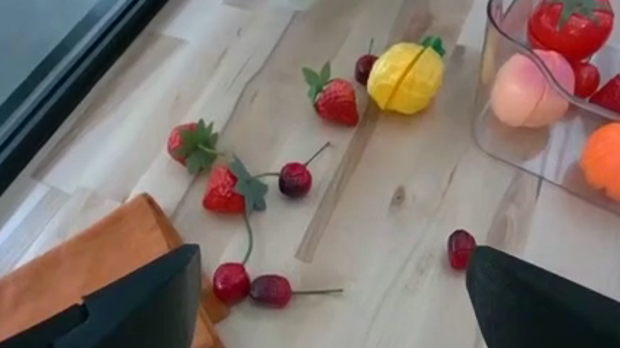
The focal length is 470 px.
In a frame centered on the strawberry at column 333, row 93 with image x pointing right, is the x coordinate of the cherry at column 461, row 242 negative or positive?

positive

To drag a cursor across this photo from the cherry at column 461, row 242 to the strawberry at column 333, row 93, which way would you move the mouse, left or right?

left

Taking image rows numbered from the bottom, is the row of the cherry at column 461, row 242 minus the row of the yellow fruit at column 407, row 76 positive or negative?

negative

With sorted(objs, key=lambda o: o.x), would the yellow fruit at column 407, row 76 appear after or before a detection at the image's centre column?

after

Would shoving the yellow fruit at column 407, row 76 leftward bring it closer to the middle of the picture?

yes

